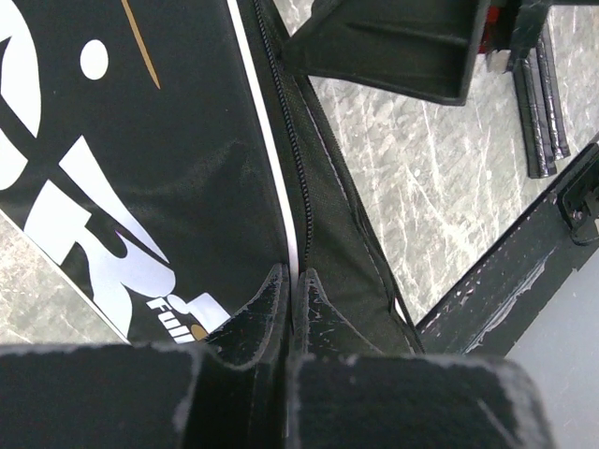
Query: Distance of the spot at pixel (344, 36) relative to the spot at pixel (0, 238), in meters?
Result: 0.264 m.
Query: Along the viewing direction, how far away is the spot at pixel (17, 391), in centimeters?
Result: 3.3 cm.
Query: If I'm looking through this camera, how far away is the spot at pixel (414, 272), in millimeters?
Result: 424 mm.
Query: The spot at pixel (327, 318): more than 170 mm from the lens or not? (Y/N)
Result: N.
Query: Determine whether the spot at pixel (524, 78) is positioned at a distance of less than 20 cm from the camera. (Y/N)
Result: N.
